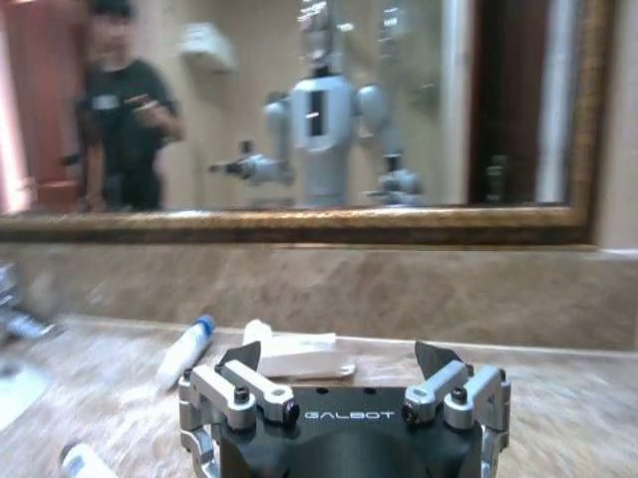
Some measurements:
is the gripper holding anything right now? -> No, there's nothing between its fingers.
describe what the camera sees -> An open gripper over a marbled counter with a few white items on it, facing a framed mirror that reflects a white robot and a person in dark clothes.
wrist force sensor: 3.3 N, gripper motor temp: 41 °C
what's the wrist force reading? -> 3.3 N
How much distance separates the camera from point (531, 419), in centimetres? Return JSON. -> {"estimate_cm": 38.7}
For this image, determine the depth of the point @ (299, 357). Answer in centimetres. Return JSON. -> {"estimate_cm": 46.7}
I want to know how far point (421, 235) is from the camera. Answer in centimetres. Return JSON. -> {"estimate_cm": 53.7}
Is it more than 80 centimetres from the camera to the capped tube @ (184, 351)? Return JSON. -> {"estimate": false}
